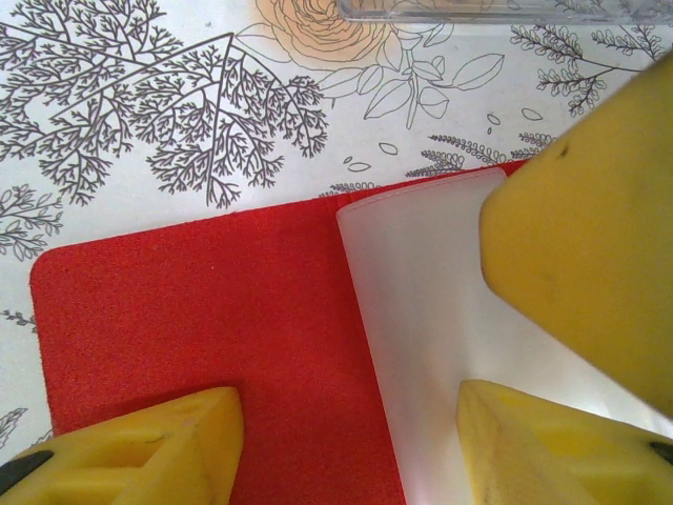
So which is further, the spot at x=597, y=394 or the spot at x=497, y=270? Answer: spot at x=597, y=394
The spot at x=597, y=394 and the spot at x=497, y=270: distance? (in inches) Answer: 3
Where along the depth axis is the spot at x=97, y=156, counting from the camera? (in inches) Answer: 4
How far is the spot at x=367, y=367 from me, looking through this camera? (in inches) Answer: 4
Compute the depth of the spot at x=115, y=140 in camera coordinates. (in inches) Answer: 4
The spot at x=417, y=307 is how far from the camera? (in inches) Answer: 4
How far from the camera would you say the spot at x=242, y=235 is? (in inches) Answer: 4
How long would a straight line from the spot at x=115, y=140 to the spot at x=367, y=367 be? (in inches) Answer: 3
